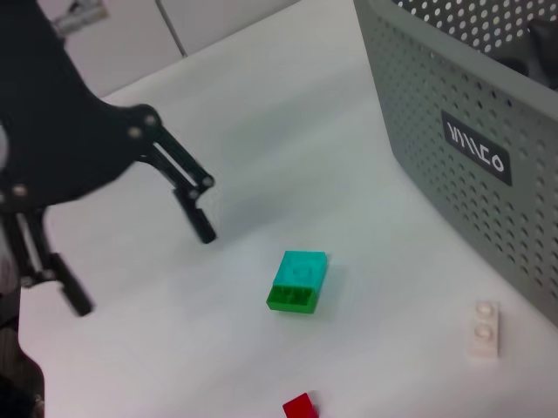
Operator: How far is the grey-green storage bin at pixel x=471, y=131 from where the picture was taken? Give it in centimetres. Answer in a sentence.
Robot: The grey-green storage bin at pixel x=471, y=131 has a depth from the camera of 26.9 cm.
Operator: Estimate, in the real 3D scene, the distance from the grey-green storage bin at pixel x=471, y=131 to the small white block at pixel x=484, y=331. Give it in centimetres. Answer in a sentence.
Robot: Going straight from the grey-green storage bin at pixel x=471, y=131 to the small white block at pixel x=484, y=331 covers 11.6 cm.
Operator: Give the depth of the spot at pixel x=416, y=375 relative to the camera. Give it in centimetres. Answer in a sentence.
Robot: Measured from the camera, the spot at pixel x=416, y=375 is 30.9 cm away.
